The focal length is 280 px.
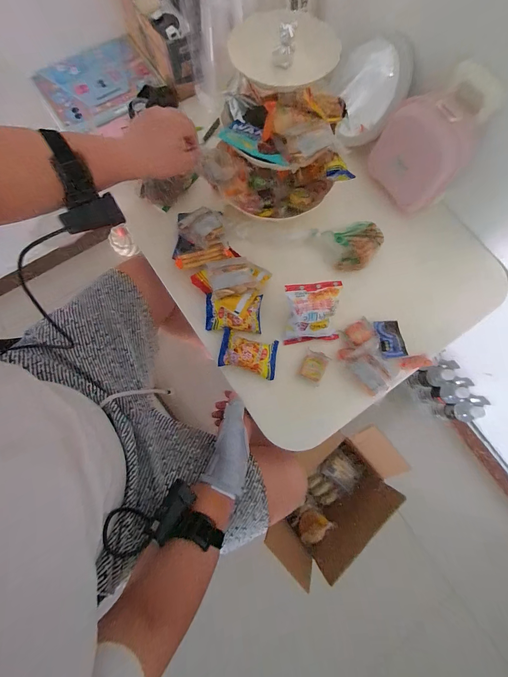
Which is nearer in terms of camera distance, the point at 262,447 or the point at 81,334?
the point at 81,334

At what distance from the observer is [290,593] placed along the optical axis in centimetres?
50.7

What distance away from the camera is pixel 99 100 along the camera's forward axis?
625 millimetres

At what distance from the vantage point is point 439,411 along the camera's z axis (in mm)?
934

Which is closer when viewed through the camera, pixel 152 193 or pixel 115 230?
pixel 152 193

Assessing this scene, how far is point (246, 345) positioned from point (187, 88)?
1.875 ft

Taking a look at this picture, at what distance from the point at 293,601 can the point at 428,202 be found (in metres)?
0.770

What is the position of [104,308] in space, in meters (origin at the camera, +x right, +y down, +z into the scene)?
(-0.281, -0.056, 0.531)

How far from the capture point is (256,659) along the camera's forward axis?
0.396 m

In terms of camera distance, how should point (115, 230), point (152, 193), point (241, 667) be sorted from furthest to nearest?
1. point (115, 230)
2. point (152, 193)
3. point (241, 667)

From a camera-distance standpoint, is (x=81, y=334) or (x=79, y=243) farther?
(x=79, y=243)

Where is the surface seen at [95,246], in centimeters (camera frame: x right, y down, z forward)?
(-60.7, -35.3, 108.2)

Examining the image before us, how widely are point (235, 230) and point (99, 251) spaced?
78.1 cm

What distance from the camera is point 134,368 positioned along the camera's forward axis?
1.728 feet

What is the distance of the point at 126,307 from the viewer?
1.820ft

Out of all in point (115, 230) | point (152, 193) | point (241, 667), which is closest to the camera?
point (241, 667)

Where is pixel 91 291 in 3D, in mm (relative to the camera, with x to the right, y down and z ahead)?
(-315, -91, 549)

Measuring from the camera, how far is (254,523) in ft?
1.565

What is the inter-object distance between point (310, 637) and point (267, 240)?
634mm

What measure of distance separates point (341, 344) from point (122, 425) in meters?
0.394

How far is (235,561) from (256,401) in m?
0.432

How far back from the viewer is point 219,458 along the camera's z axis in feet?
1.529

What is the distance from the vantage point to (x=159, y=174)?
1.380 ft
